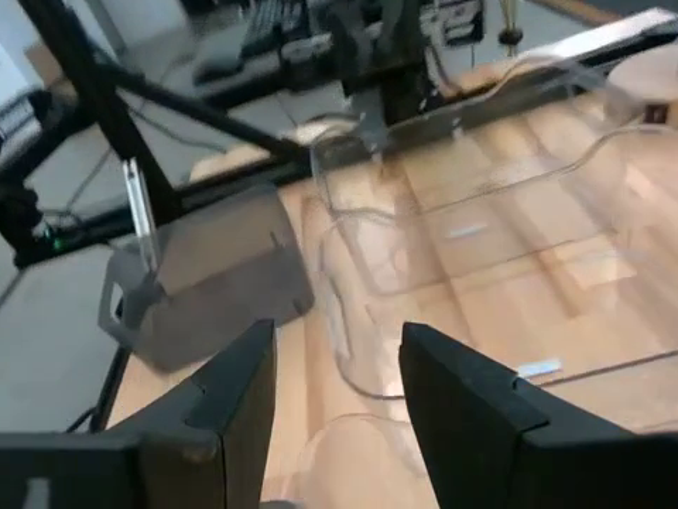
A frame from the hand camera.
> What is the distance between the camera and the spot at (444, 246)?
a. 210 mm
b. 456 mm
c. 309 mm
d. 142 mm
b
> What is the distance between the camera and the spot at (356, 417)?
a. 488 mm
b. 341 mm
b
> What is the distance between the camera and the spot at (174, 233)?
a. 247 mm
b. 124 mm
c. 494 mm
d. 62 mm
c
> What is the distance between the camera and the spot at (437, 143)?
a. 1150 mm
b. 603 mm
b
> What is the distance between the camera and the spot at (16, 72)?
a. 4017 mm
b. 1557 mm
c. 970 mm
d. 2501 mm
a
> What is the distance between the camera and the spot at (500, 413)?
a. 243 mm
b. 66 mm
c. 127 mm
b
